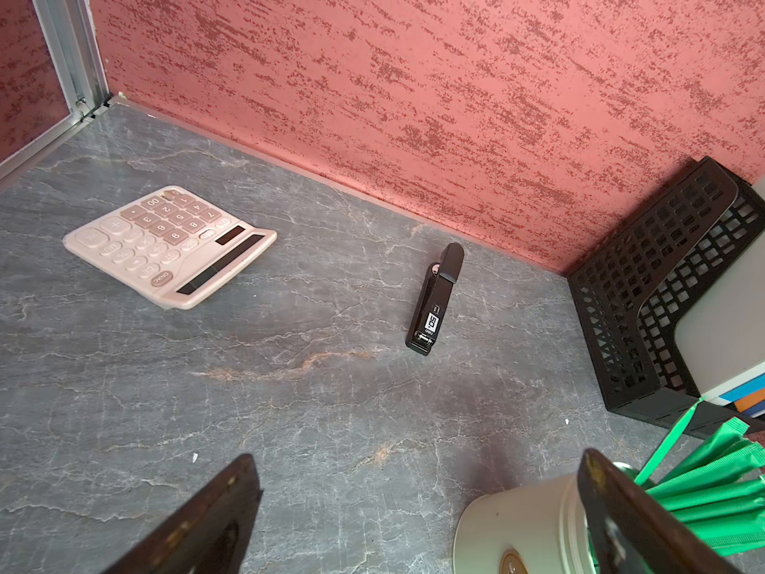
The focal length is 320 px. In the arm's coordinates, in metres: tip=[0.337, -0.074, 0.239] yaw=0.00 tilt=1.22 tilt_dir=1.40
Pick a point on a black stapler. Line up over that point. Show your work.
Black stapler: at (442, 276)
Going straight down, the gripper lands at: (293, 540)
Offset right in the picture: about 0.117 m
Offset up in the picture: about 0.260 m
Picture right, in the arm's axes = (cos(yaw), sin(yaw)) = (cos(0.00), sin(0.00)) = (1.000, 0.000)
Picture up, in the arm's axes = (-sin(yaw), cos(yaw)) = (0.000, 1.000)
Move = offset right * picture right + offset up * picture up = 0.117 * (1.000, 0.000) + 0.260 * (0.000, 1.000) = (0.117, 0.260) m
Goal = tip + move = (0.337, -0.074) + (0.117, 0.260) = (0.454, 0.186) m
Distance to move = sqrt(0.117^2 + 0.260^2) = 0.285 m
Lined up before moving (within 0.02 m)? 0.285 >= 0.02, so no
